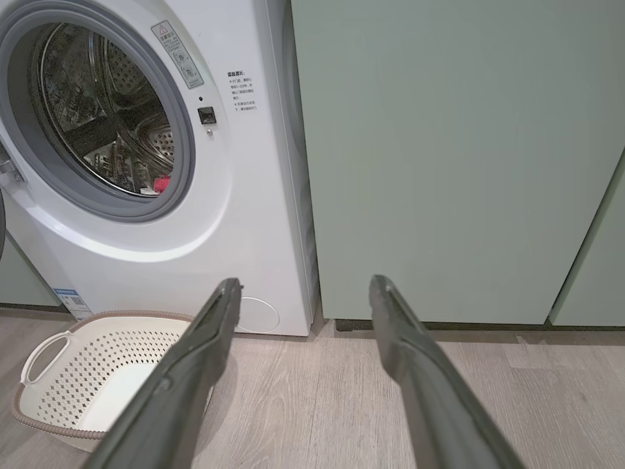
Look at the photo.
Compare point [187, 198] with point [499, 71]: which one is closer to the camera?
(a) point [187, 198] (b) point [499, 71]
(b)
Next: point [148, 331] or point [580, 95], which is closer to the camera?
(a) point [580, 95] (b) point [148, 331]
(a)
Say whether point [525, 45] sits closer to the lens than point [124, 382] does.
(a) No (b) Yes
(b)
Need depth of point [353, 129] from the camera.
(a) 78.6 centimeters (b) 41.8 centimeters
(b)
Taking depth into account, what's the distance between point [187, 198] and point [148, 331]?
(a) 64.1 centimeters (b) 29.6 centimeters
(b)
